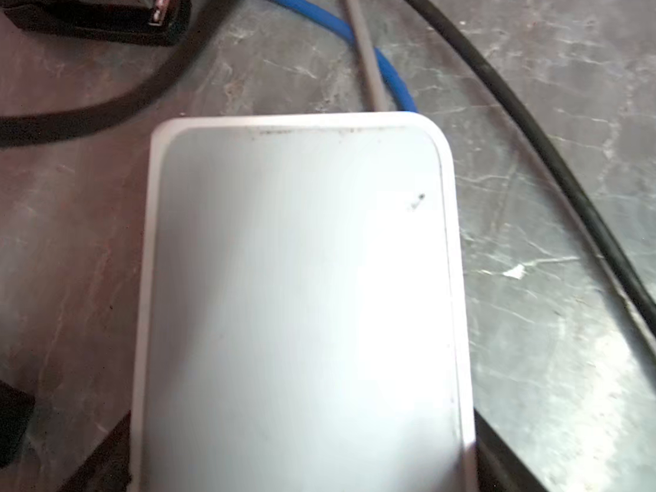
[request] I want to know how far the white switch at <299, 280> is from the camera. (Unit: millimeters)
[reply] 85 mm
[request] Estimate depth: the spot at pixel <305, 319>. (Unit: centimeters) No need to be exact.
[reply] 8 cm
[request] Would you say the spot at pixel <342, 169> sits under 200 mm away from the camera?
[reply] Yes
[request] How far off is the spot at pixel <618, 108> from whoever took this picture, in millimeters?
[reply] 165 mm
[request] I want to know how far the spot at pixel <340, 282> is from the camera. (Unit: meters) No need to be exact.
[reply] 0.09 m
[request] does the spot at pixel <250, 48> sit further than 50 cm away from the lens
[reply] No
